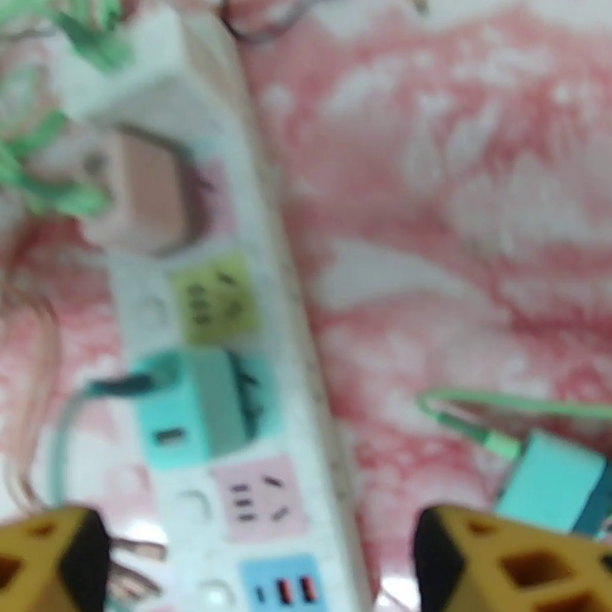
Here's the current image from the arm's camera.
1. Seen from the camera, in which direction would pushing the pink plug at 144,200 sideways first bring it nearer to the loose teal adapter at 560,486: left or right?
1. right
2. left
1
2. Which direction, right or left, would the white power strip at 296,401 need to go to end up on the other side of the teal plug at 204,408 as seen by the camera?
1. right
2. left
2
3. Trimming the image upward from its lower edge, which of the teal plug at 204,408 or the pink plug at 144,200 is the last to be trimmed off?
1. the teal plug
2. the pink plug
2
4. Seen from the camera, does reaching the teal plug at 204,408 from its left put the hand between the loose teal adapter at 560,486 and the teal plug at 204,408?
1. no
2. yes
1
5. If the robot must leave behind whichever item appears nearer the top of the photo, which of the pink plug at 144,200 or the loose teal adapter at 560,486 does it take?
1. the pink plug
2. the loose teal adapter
2
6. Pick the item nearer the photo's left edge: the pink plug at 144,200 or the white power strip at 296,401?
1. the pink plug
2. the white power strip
1
